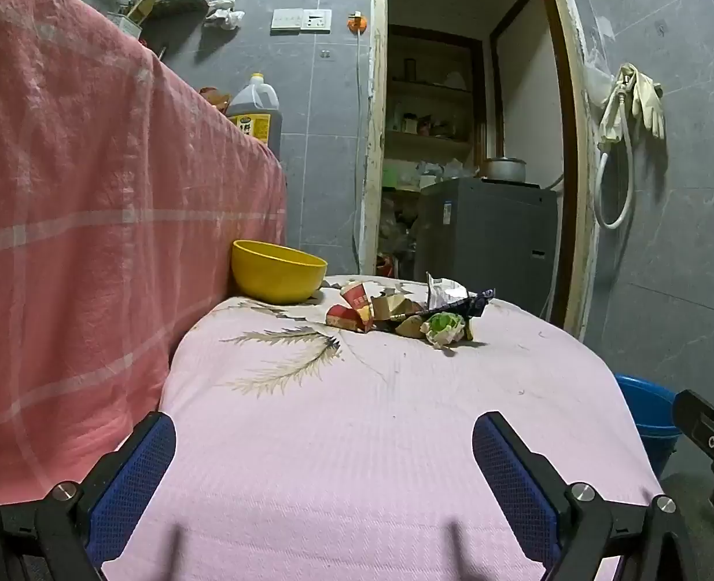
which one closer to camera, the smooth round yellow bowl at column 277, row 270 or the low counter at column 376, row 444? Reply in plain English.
The low counter, I think.
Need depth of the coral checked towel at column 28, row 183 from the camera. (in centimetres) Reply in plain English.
Depth: 10.7 centimeters.
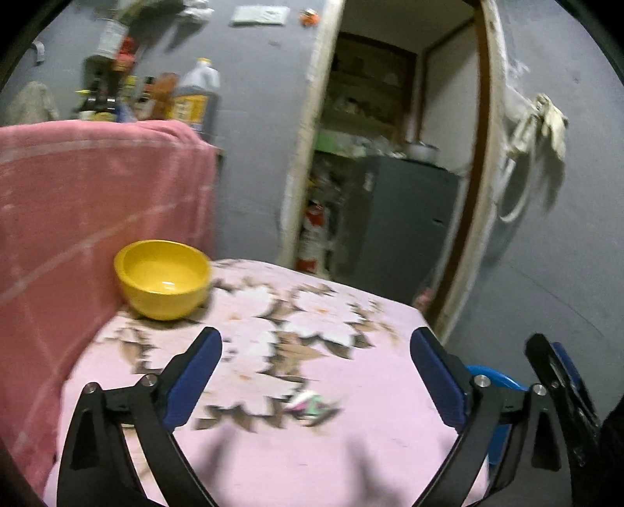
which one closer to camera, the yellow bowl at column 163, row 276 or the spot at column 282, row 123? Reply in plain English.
The yellow bowl at column 163, row 276, I think.
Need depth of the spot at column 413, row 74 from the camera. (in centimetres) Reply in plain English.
Depth: 145.7 centimeters.
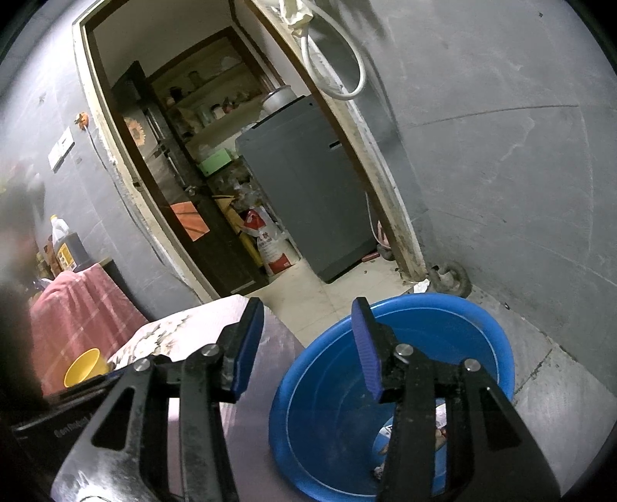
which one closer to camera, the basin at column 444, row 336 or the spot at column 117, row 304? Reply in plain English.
The basin at column 444, row 336, I think.
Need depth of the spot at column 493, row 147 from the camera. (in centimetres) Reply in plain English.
Depth: 33.6 centimeters.
